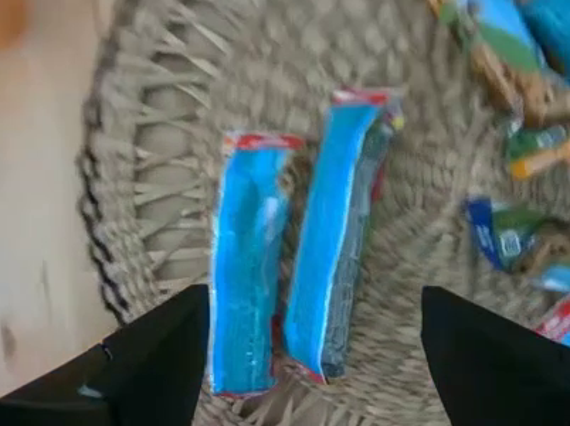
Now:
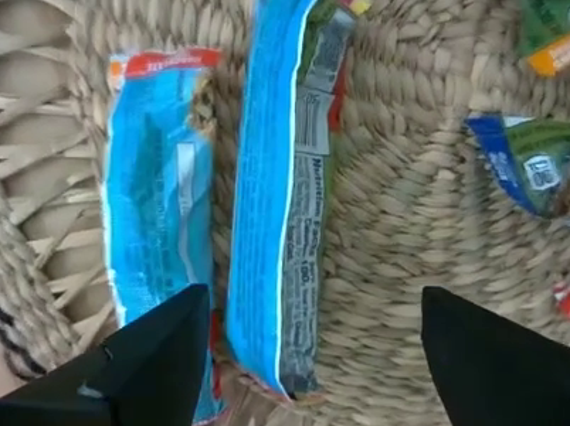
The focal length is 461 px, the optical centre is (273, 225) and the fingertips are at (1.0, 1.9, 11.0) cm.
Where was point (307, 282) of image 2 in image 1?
[345, 300]
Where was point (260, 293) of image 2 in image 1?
[312, 304]
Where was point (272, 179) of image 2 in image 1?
[330, 227]
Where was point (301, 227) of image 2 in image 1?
[345, 262]
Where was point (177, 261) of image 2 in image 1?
[259, 275]
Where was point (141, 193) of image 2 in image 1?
[241, 226]
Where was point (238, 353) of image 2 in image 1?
[290, 346]
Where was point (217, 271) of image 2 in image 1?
[280, 287]
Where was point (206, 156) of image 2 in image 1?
[284, 207]
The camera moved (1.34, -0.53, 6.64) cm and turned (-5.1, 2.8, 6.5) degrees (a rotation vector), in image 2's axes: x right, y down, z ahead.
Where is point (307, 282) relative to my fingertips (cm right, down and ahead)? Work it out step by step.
Match in image 1: (345, 300)
Lens distortion: small
Corrected for the turn = (345, 300) rotated by (5.1, -2.8, -6.5) degrees = (327, 251)
Disparity in y = 251 − 282 = -31 px
Pixels from centre = 251 − 225 = 26 px
Depth = (focal length × move down − pixels from centre × move ahead) / disparity = (461 × (-0.53) − 26 × 6.64) / (-31) = (-244.33 − 172.64) / (-31) = -416.97 / (-31) = 13.5 cm
Right of the camera = (x − centre x) × depth / focal length = (307 − 273) × 13.5 / 461 = 1.0 cm
Down from the camera = (y − centre y) × depth / focal length = (282 − 225) × 13.5 / 461 = 1.7 cm
From the fingertips = (right, down, depth) − fingertips = (1.0, 1.7, 13.5) − (1.0, 1.9, 11.0) = (0.0, -0.2, 2.5) cm
Between the fingers? no
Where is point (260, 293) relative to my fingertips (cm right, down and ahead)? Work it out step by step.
Match in image 1: (312, 304)
Lens distortion: small
Corrected for the turn = (312, 304) rotated by (5.1, -2.8, -6.5) degrees = (295, 259)
Disparity in x = 295 − 260 = 35 px
Pixels from centre = 295 − 273 = 22 px
Depth = (focal length × move right − pixels from centre × move ahead) / disparity = (461 × 1.34 − 22 × 6.64) / 35 = (617.74 − 146.08) / 35 = 471.66 / 35 = 13.5 cm
Right of the camera = (x − centre x) × depth / focal length = (260 − 273) × 13.5 / 461 = -0.4 cm
Down from the camera = (y − centre y) × depth / focal length = (293 − 225) × 13.5 / 461 = 2.0 cm
From the fingertips = (right, down, depth) − fingertips = (-0.4, 2.0, 13.5) − (1.0, 1.9, 11.0) = (-1.4, 0.1, 2.5) cm
Between the fingers? no
